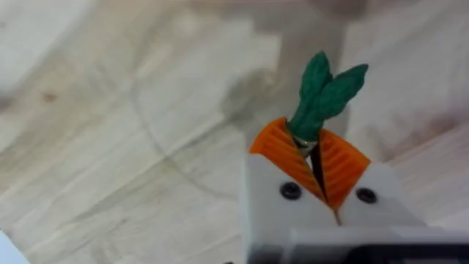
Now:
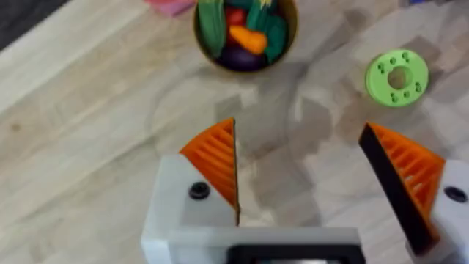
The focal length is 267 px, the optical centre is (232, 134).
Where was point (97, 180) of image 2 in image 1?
[167, 170]
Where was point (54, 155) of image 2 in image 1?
[106, 136]
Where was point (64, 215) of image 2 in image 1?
[129, 214]
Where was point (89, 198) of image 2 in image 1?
[159, 193]
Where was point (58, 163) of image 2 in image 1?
[113, 146]
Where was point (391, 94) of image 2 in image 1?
out of view
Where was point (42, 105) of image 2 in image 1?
[81, 66]
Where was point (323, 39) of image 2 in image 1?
out of view
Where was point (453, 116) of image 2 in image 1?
out of view
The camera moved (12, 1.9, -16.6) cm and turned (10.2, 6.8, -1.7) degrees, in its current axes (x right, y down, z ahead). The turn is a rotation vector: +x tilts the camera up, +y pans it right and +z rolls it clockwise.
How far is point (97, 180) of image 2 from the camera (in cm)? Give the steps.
Match in image 1: (167, 170)
Lens distortion: small
Corrected for the turn = (167, 170) rotated by (-10.2, -6.8, 1.7) degrees = (127, 220)
Shift in y = 220 - 180 = 40 px
Pixels from centre = 220 - 134 = 86 px
Depth = (focal length * move down - pixels from centre * move ahead) / shift = (267 * 1.9 - 86 * (-16.6)) / 40 = (507.3 - (-1427.6)) / 40 = 1934.9 / 40 = 48.4 cm
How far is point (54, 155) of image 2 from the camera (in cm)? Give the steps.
Match in image 1: (106, 136)
Lens distortion: small
Corrected for the turn = (106, 136) rotated by (-10.2, -6.8, 1.7) degrees = (61, 181)
Shift in y = 181 - 155 = 26 px
Pixels from centre = 181 - 134 = 47 px
Depth = (focal length * move down - pixels from centre * move ahead) / shift = (267 * 1.9 - 47 * (-16.6)) / 26 = (507.3 - (-780.2)) / 26 = 1287.5 / 26 = 49.5 cm
